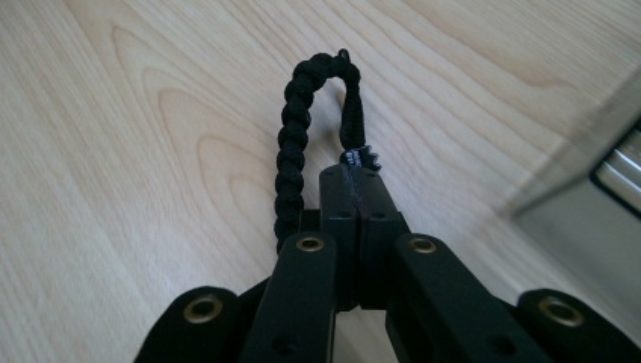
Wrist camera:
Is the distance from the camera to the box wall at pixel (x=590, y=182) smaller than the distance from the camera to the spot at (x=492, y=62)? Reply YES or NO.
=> YES
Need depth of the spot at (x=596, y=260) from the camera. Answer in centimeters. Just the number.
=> 9.7
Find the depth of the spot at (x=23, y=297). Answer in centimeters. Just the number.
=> 10.7
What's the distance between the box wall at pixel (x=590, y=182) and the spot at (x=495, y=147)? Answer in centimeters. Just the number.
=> 5.6
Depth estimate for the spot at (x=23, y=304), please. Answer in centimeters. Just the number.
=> 10.6
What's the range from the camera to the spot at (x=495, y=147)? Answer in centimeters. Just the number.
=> 12.4
